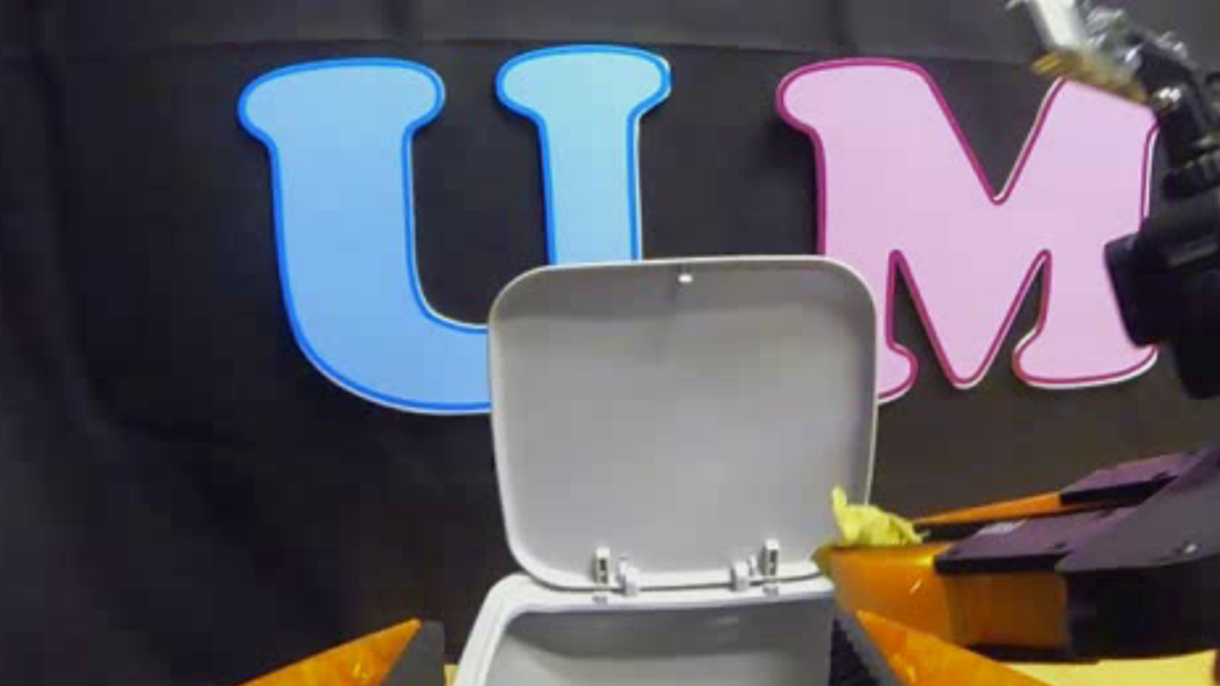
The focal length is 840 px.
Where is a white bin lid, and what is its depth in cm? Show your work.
Pixel: (687, 366)
Edge pixels: (493, 432), (875, 420)
Size in pixels = √((875 - 493)² + (432 - 420)²) = 382 px
True size ≈ 19.9 cm
Depth = focal length × true size / size in pixels = 840 × 19.9 / 382 = 43.8 cm
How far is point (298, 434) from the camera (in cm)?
65.2
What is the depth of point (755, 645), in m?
0.438
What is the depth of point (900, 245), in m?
0.648
